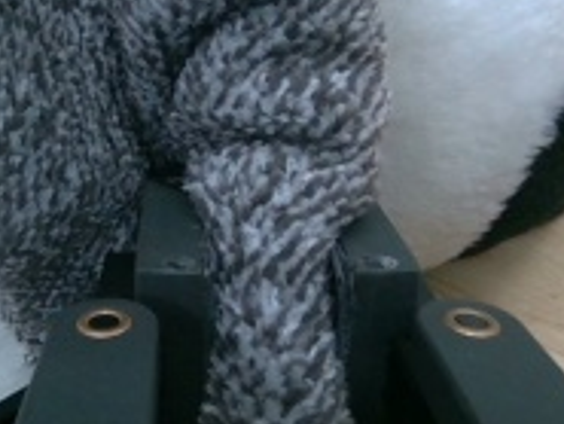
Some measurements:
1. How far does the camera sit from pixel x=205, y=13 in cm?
7.9
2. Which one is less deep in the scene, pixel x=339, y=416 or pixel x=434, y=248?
pixel x=339, y=416
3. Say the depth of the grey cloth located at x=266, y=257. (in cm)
7.9
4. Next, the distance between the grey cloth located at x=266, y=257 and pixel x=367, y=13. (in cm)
3.2
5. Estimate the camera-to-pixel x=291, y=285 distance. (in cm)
7.9
